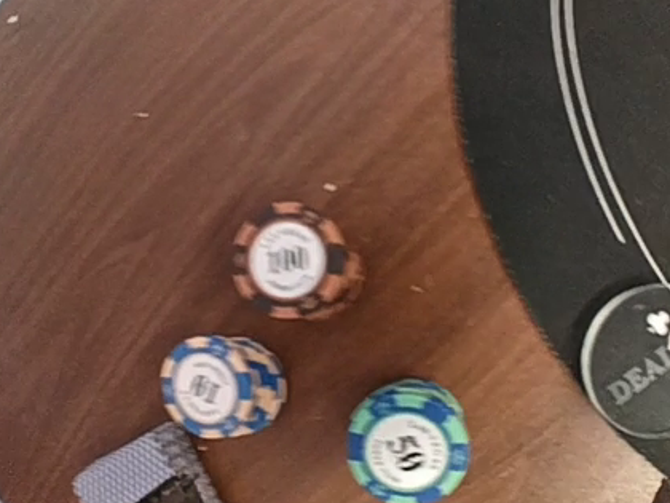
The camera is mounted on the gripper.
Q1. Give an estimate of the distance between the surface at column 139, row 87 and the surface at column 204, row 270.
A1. Best guess: 4.2 in.

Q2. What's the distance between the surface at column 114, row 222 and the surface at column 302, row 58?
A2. Looks like 4.8 in.

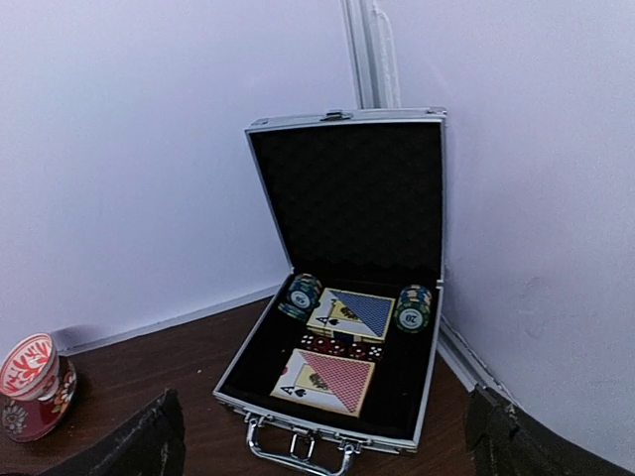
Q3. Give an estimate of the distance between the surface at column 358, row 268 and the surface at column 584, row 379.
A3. Best guess: 11.6 in.

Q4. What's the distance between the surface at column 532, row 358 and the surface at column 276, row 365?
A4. Looks like 10.5 in.

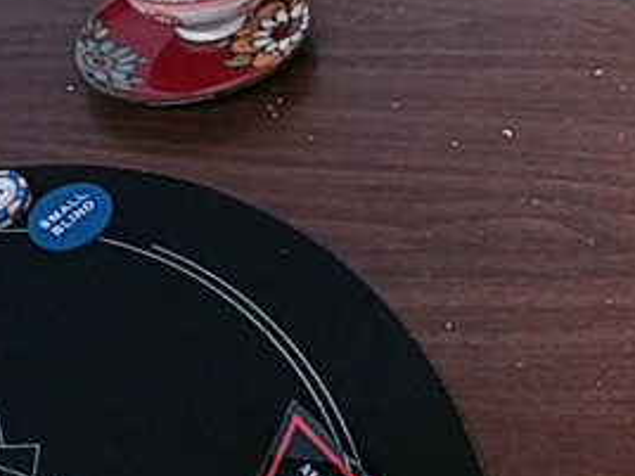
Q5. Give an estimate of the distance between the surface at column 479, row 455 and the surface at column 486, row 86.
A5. Best guess: 9.5 in.

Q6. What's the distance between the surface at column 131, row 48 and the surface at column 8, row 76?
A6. Looks like 3.7 in.

